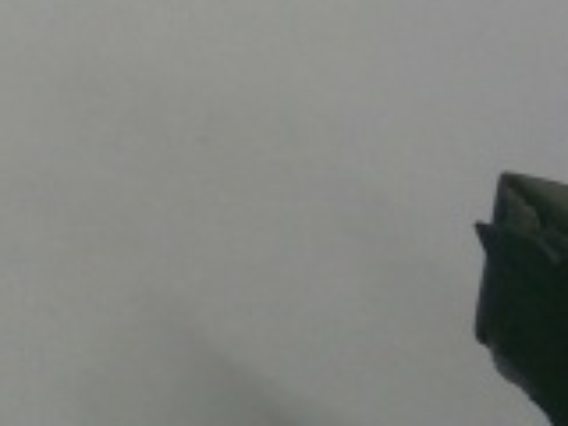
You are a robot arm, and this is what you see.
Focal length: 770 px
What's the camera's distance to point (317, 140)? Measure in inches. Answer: 6.8
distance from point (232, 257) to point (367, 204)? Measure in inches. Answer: 1.2
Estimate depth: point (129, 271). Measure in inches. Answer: 5.8
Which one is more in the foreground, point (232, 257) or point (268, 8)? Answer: point (232, 257)
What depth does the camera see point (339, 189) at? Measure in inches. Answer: 6.6
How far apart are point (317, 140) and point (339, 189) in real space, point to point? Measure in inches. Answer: 0.5
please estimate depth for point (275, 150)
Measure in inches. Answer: 6.7
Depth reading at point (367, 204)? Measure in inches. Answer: 6.5
